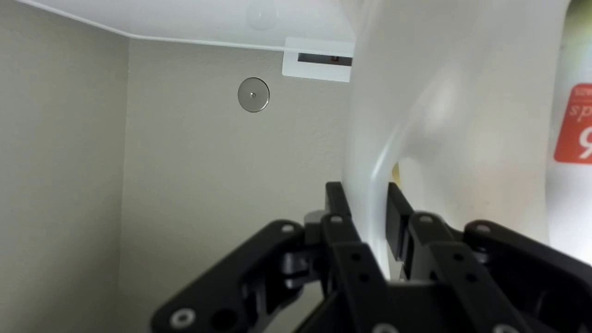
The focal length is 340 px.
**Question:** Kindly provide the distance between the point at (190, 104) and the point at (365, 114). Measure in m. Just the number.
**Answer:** 1.007

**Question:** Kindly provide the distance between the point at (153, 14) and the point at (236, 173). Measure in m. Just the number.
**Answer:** 0.512

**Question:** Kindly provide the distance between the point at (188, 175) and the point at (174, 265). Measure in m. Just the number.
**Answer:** 0.321

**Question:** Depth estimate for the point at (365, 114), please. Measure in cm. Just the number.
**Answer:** 15.6

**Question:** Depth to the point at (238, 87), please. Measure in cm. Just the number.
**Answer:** 103.5

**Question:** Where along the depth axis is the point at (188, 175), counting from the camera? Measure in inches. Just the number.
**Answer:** 43.6

